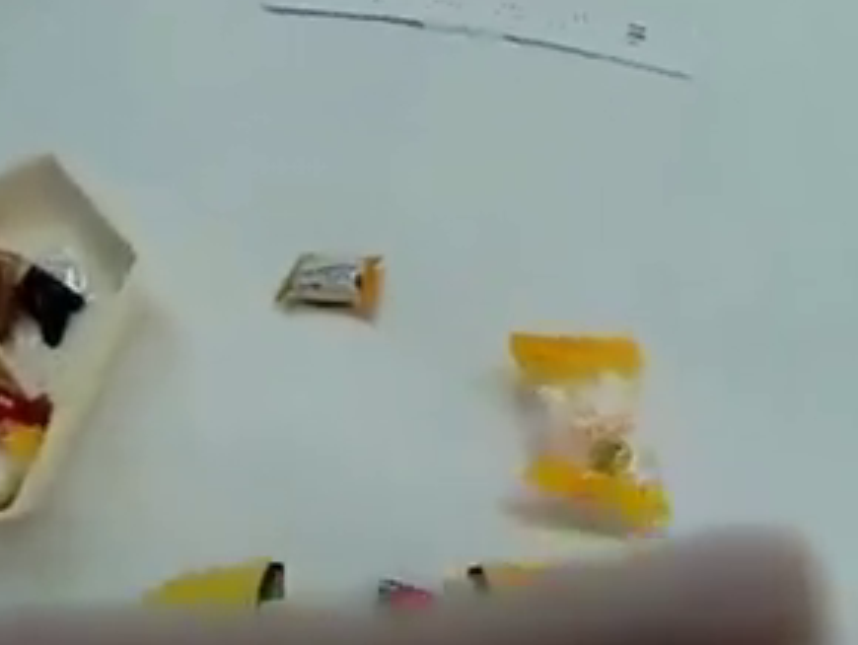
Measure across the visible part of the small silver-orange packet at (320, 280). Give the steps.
Actual span ≈ 3.7 cm
Endpoints: (288, 276), (379, 288)
Span in pixels = sqrt((379 - 288)^2 + (288 - 276)^2) = 92 px
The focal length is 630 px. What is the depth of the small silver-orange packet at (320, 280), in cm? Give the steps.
Distance from the camera = focal length * actual span / span in pixels = 630 * 3.7 / 92 = 25.3 cm
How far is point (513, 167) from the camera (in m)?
0.29
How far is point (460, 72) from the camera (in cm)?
33.7
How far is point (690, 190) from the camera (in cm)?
26.6
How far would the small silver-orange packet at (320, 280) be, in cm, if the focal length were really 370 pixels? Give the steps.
Distance from the camera = focal length * actual span / span in pixels = 370 * 3.7 / 92 = 14.9 cm
